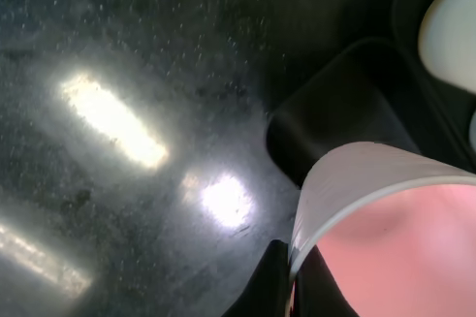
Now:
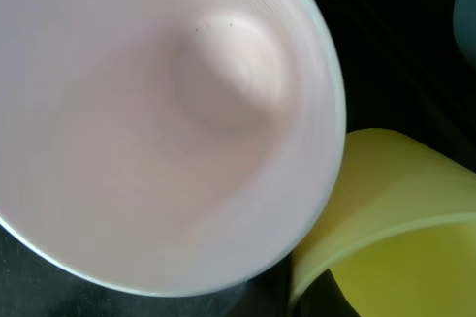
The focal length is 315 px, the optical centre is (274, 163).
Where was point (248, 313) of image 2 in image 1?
on the gripper
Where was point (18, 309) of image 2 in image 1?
[124, 314]
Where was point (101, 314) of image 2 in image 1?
out of view
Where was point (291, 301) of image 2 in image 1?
on the gripper
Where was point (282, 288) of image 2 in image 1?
on the gripper
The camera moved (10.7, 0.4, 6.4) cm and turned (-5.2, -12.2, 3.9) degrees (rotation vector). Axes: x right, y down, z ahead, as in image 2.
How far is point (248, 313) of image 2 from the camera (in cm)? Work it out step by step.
In image 1: it moves with the camera, so can't triangulate
Estimated depth ≈ 6.4 cm
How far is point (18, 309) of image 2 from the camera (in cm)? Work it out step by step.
In image 1: (124, 314)
Lens distortion: small
With the camera's turn undone = (124, 314) rotated by (5.2, 12.2, -3.9) degrees = (212, 278)
Disparity in x = 212 − 18 = 194 px
Pixels from centre = 212 − 274 = -62 px
Depth = (focal length × move right − pixels from centre × move ahead) ÷ disparity = (315 × 10.7 − (-62) × 6.4) ÷ 194 = (3370.5 − (-396.8)) ÷ 194 = 3767.3 ÷ 194 = 19.4 cm
